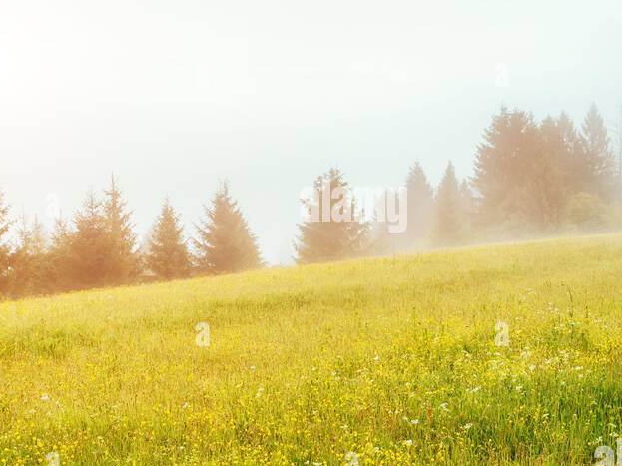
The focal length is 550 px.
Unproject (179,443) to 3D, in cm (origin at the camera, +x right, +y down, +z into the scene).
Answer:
(-142, 233, 608)

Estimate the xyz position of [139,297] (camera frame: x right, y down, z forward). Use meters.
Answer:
(-6.04, 2.37, 20.06)

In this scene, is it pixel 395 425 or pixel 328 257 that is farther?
pixel 328 257

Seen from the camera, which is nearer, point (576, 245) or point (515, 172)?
point (576, 245)

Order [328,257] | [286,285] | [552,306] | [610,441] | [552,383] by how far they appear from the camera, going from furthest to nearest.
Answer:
1. [328,257]
2. [286,285]
3. [552,306]
4. [552,383]
5. [610,441]

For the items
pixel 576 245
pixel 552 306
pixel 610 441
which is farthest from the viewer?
pixel 576 245

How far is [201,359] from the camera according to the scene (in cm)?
950

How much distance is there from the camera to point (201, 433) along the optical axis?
6069 millimetres

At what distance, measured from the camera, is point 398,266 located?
23533mm

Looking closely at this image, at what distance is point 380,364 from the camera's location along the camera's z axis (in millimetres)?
8297

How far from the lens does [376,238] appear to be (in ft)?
239

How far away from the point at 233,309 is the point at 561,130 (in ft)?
203

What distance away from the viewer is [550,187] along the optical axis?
186ft

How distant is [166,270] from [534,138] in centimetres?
4312

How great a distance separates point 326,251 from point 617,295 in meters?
42.7

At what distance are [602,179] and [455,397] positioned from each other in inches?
2685

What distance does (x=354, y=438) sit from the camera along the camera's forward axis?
225 inches

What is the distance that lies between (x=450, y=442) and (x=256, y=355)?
15.1ft

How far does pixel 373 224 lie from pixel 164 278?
39218 mm

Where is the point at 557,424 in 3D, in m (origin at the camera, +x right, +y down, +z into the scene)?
(2.69, 2.09, 5.68)

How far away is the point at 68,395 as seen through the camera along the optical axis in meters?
7.85

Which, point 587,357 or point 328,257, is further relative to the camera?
point 328,257

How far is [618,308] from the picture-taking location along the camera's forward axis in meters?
11.2
